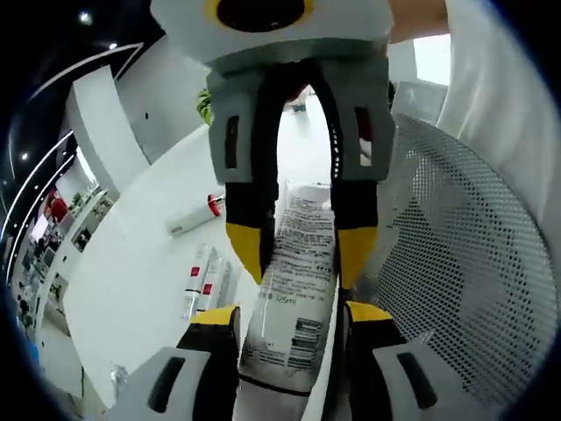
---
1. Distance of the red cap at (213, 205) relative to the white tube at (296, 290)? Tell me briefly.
Approximately 289 millimeters.
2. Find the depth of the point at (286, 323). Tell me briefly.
About 80 millimeters from the camera.
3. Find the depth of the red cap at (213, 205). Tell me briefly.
Estimated at 332 millimeters.
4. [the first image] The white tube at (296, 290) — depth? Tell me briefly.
Looks like 93 millimeters.
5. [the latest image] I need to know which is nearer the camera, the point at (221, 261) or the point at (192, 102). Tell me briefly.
The point at (221, 261), by the look of it.
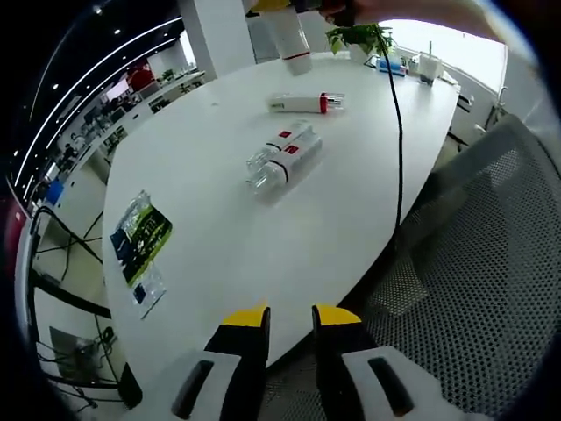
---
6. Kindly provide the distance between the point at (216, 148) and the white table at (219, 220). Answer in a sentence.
It comes to 167 millimeters.
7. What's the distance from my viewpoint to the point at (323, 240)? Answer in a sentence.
The point at (323, 240) sits about 181 millimeters away.
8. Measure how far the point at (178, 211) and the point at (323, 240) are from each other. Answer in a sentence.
My estimate is 204 millimeters.
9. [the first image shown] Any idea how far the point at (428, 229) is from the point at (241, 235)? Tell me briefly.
approx 165 millimeters
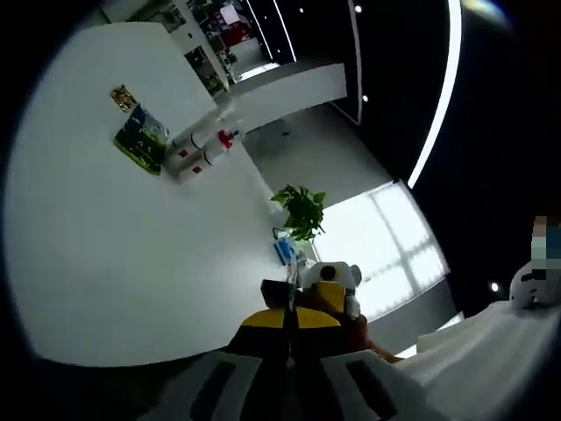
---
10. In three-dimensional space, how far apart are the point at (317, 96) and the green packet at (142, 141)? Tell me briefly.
About 2968 millimeters.
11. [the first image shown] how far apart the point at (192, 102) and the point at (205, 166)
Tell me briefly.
Just about 2415 millimeters.
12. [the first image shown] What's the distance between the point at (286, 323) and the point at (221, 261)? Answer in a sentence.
It comes to 181 millimeters.
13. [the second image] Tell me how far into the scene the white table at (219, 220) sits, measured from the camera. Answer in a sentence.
It's 213 millimeters away.
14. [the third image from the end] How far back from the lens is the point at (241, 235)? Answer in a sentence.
I'd estimate 97 millimeters.
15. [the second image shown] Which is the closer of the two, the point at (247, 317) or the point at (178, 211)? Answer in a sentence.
It looks like the point at (247, 317) is nearer.
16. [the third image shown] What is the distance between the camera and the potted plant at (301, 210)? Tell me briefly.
About 1137 millimeters from the camera.
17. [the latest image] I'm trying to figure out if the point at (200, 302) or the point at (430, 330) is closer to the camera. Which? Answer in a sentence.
That would be the point at (200, 302).
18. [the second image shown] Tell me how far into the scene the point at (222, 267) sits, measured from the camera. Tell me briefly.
180 millimeters.
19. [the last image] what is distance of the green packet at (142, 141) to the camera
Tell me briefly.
224 millimeters.
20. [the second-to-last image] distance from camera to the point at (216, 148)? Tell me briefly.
Around 303 millimeters.
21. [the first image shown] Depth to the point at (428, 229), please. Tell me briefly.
About 141 millimeters from the camera.
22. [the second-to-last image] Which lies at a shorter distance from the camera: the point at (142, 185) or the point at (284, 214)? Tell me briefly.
The point at (284, 214), it seems.
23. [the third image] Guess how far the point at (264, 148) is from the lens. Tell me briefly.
Close to 3244 millimeters.
